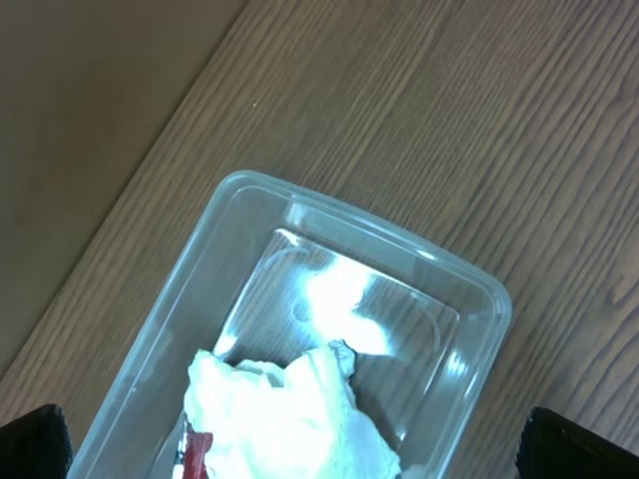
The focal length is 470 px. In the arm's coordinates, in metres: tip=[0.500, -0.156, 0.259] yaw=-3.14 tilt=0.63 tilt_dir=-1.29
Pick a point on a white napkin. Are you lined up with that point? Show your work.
White napkin: pixel (301, 457)
Where the gripper would land, going straight down: (363, 368)
Error right in the image: about -0.039 m
Error up in the image: about -0.057 m
Image right, in the arm's axes = (cos(yaw), sin(yaw)) = (cos(-3.14), sin(-3.14)) = (-1.000, -0.002)
Image up, in the arm's axes = (-sin(yaw), cos(yaw)) = (0.002, -1.000)
Move = error right * image right + error up * image up = -0.039 * (-1.000, -0.002) + (-0.057) * (0.002, -1.000) = (0.039, 0.057) m
Goal = tip + move = (0.500, -0.156) + (0.039, 0.057) = (0.539, -0.099) m
Distance to move = sqrt(0.039^2 + 0.057^2) = 0.069 m
Lined up (within 0.02 m)? 0.069 >= 0.02, so no
